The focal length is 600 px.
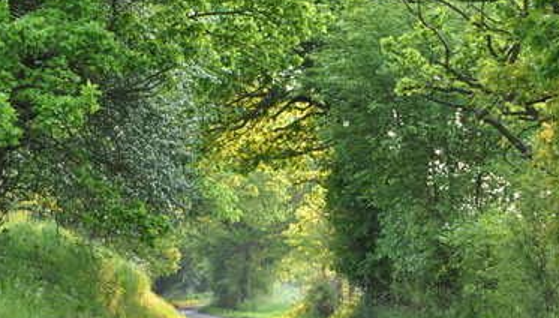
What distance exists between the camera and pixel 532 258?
10.1 meters

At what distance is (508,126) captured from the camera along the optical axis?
1300cm

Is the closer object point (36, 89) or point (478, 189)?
point (36, 89)

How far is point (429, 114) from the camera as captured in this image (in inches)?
587

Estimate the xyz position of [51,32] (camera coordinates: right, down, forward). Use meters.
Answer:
(-2.90, -1.61, 7.86)

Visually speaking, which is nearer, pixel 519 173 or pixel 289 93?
pixel 519 173

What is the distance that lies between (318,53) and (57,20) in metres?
11.1

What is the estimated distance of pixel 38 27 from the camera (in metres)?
8.29

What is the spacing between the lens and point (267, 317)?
1396 inches

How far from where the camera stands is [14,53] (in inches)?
306

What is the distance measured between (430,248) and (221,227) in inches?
1264

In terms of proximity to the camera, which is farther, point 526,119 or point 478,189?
point 478,189

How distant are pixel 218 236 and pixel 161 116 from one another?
37.5m

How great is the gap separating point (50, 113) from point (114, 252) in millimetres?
9026

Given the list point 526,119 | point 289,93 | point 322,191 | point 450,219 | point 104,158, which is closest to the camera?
point 526,119

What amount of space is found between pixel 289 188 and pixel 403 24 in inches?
1194

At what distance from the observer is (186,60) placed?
34.9ft

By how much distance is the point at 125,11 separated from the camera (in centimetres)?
972

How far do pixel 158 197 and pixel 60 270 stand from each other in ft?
7.78

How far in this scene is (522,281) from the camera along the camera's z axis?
409 inches

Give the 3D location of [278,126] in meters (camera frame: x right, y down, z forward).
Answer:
(-0.05, -1.35, 25.40)

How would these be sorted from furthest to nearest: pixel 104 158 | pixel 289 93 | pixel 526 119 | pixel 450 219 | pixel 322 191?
pixel 322 191 > pixel 289 93 > pixel 450 219 > pixel 104 158 > pixel 526 119

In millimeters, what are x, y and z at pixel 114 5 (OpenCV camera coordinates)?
(-2566, -2397, 9589)
